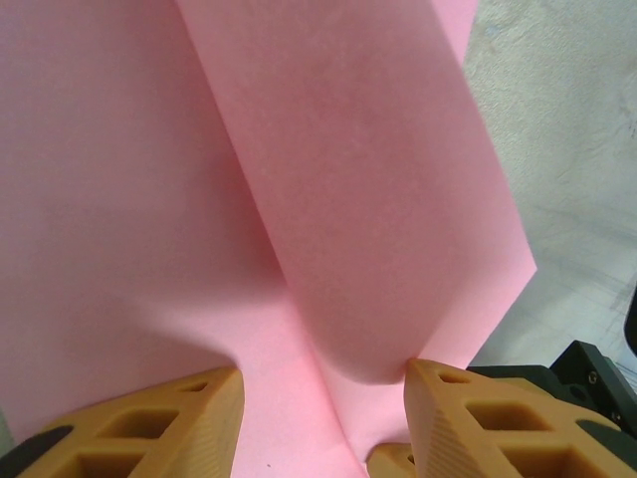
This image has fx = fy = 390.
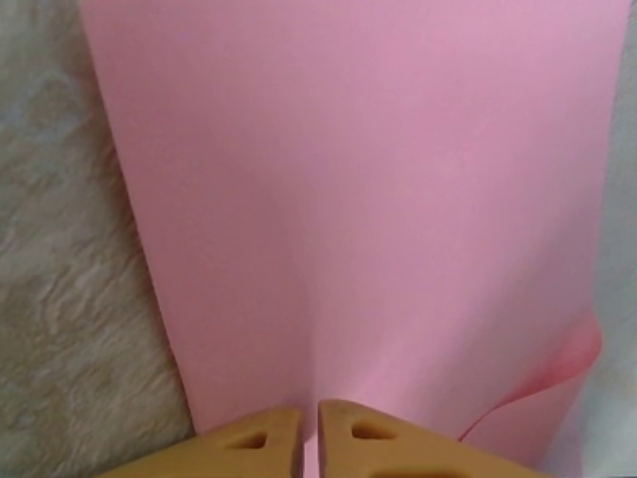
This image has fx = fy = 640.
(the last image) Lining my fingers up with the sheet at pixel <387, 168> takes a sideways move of 11 mm right.
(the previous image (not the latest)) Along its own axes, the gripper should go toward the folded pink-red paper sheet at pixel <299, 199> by 4 mm left and 45 mm up.
